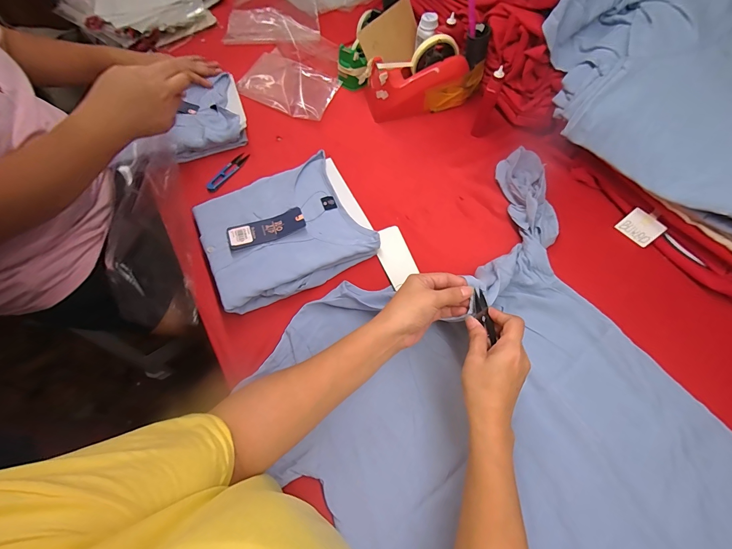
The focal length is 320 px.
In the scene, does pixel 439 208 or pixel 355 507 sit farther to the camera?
pixel 439 208

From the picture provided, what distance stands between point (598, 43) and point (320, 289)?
22.36 inches

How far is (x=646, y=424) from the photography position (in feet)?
1.345

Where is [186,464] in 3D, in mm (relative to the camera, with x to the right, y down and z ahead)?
(-135, 143, 240)

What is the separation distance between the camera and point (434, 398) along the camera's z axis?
0.436 m

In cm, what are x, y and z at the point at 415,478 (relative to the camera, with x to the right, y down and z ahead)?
(6.3, 25.6, 39.9)

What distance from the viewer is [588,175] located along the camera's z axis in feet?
1.830

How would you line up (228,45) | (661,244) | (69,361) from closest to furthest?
(661,244)
(228,45)
(69,361)

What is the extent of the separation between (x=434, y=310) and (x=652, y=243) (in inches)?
17.09

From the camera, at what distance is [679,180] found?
43.0cm

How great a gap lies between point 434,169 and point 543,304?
300 millimetres

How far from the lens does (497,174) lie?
0.573 m

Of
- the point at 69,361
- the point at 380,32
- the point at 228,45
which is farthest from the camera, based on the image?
the point at 69,361

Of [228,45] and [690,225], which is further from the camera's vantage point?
[228,45]

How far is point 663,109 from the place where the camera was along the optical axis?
0.430m

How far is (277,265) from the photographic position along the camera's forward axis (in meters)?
0.476

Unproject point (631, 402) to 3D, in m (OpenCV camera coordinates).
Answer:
(0.349, 0.168, 0.418)

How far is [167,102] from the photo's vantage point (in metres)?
0.465

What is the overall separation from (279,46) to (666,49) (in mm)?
718

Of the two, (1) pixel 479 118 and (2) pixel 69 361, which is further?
(2) pixel 69 361

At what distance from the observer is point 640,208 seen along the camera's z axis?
0.514m

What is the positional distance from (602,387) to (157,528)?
1.639 ft

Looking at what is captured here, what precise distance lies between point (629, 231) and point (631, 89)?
0.213m
